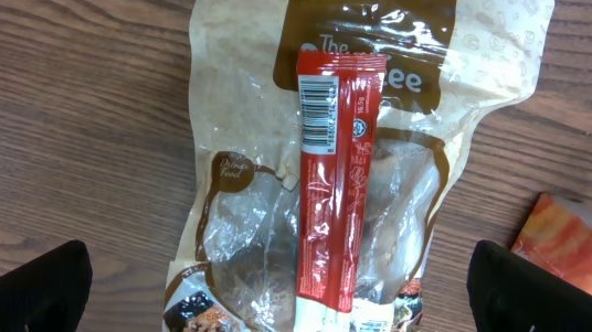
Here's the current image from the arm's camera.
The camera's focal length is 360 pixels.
> In which direction and by how much should the end effector translate sideways to align with the thin red plastic stick packet seen at (x=341, y=77) (cm)? Roughly is fine. Positive means right.
3
> If I want the jaws centered on the thin red plastic stick packet seen at (x=341, y=77) vertically in the wrist view, how far up or down do I go (cm)? Roughly is fine. Count up as positive.
3
> Approach-axis distance from fingertips to the thin red plastic stick packet seen at (x=341, y=77), please. Report lengths in cm. Roughly is fine.
6
